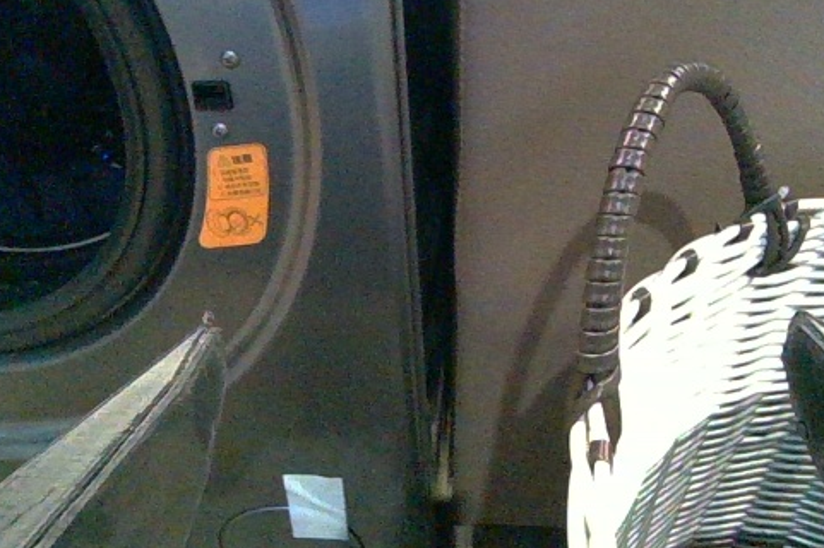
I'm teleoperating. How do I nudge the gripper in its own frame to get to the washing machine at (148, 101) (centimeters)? left 14.6 centimeters, down 6.1 centimeters, forward 22.7 centimeters
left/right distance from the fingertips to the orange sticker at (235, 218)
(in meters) left 0.111 meters
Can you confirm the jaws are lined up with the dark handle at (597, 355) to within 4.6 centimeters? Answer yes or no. no
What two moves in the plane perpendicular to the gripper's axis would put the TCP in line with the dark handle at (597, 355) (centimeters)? right 4.2 centimeters, down 8.1 centimeters
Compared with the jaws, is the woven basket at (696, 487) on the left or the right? right
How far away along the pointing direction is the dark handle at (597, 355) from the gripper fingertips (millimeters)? approx. 79 millimeters
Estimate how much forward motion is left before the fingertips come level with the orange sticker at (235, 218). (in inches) approx. 8.7 inches
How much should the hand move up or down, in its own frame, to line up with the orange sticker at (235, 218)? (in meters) down 0.124 meters
